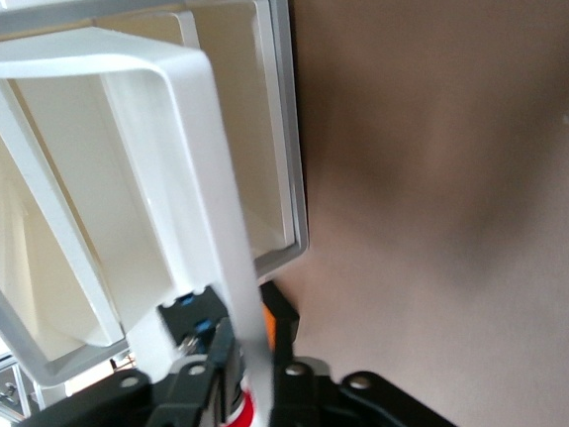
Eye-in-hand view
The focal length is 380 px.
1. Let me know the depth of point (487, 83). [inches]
about 8.1 inches
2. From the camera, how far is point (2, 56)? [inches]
about 6.9 inches
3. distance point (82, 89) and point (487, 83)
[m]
about 0.260 meters
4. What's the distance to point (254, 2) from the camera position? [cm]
about 30.4 centimeters
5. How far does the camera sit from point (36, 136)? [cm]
about 25.5 centimeters
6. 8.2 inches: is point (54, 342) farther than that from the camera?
yes
